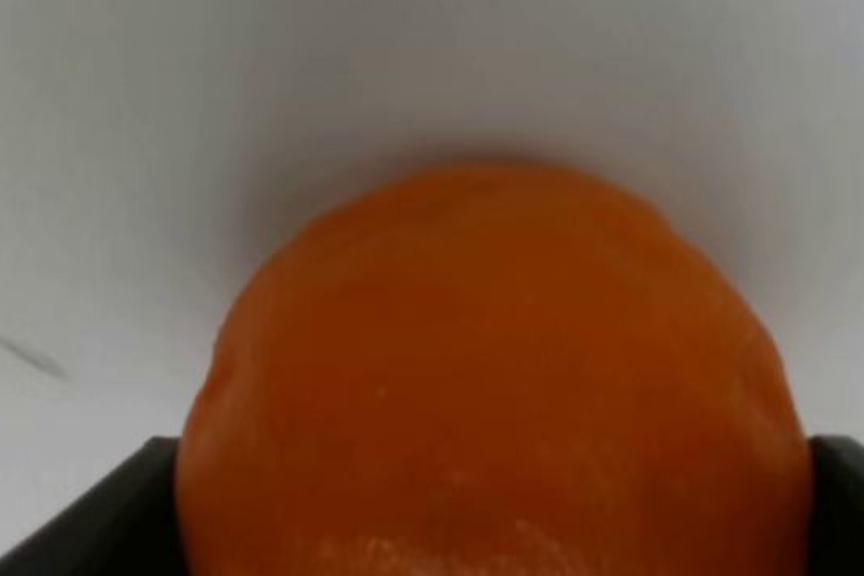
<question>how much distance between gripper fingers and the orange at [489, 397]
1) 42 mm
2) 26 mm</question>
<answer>1</answer>
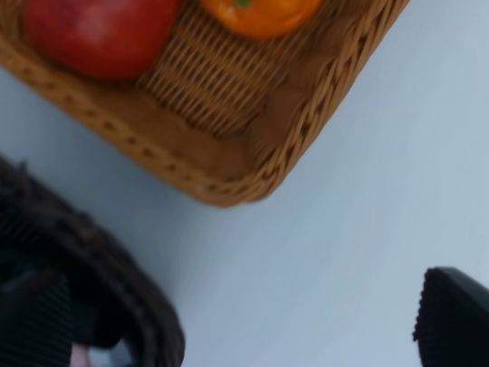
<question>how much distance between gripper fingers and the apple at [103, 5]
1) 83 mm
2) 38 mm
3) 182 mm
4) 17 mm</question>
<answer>3</answer>
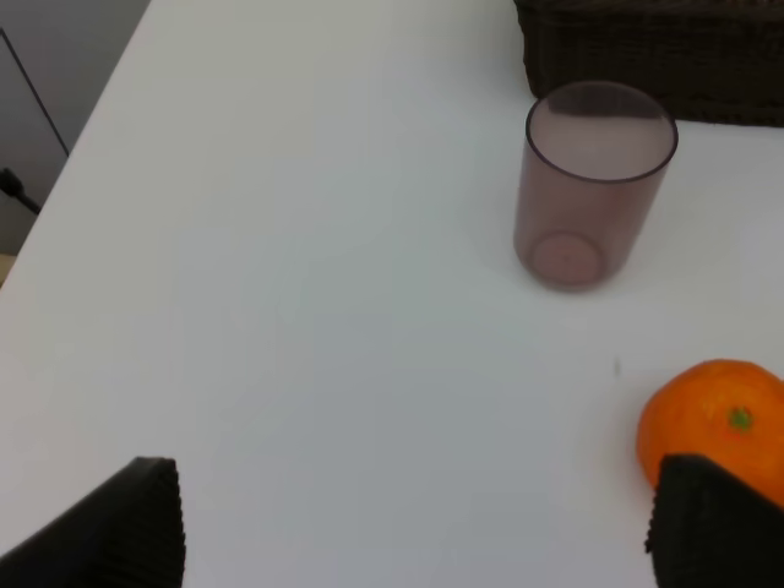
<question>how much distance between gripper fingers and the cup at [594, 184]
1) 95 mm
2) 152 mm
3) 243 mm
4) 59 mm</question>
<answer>3</answer>
